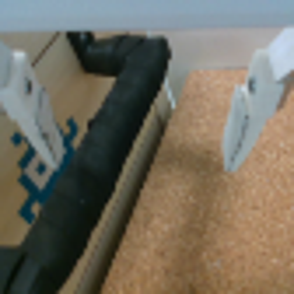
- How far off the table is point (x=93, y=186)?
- Approx. 15.4 centimetres
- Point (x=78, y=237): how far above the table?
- Approx. 14.9 centimetres
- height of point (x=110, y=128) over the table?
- Approx. 15.7 centimetres
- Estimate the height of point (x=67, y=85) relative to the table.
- Approx. 14.3 centimetres
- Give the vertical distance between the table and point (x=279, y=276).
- Approx. 0.0 centimetres
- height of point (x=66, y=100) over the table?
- Approx. 13.5 centimetres
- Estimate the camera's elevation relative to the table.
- Approx. 30.1 centimetres
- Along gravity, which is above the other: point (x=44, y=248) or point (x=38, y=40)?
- Point (x=38, y=40)
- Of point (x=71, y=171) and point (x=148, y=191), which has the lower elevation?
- Point (x=148, y=191)
